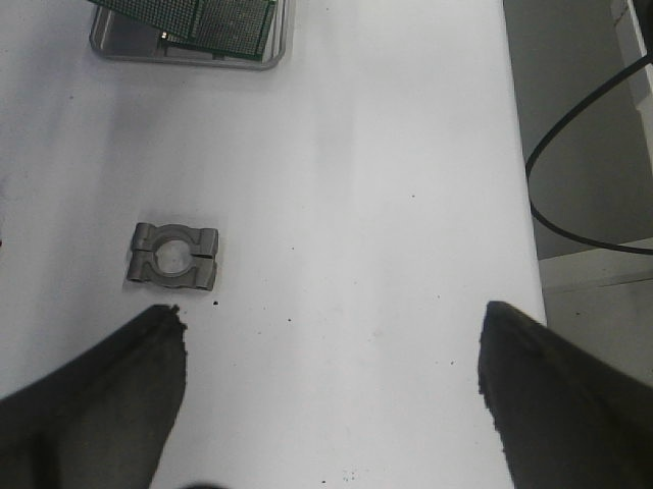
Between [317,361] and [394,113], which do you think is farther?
[394,113]

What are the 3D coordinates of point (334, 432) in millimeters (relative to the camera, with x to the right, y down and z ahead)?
(4, 124, 295)

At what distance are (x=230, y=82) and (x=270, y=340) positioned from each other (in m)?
0.199

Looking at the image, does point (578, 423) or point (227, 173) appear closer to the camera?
point (578, 423)

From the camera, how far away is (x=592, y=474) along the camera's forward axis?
7.3cm

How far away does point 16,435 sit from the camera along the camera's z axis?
0.207 feet

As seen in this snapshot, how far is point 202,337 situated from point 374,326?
10.8 cm

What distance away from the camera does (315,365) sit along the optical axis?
1.013 ft

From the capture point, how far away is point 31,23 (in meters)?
0.395

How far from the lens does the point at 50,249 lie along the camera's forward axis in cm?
32.7

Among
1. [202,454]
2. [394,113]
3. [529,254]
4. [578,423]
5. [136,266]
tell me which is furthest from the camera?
[394,113]

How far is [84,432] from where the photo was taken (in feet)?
0.242

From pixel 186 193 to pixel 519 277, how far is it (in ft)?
0.768

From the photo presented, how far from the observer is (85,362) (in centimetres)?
8.4

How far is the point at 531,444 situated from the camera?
90mm

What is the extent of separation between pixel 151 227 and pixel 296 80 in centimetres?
15.8

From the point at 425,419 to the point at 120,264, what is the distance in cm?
21.4

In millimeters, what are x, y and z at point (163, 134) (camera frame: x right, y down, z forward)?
(-119, -63, 364)

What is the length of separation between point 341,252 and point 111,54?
229 millimetres

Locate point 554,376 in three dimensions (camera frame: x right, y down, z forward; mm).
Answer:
(37, 25, 82)

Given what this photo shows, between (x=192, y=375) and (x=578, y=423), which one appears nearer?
(x=578, y=423)

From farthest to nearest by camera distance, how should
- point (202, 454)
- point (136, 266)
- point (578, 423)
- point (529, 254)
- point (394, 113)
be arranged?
point (394, 113), point (529, 254), point (136, 266), point (202, 454), point (578, 423)

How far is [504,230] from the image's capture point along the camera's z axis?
34.8 cm
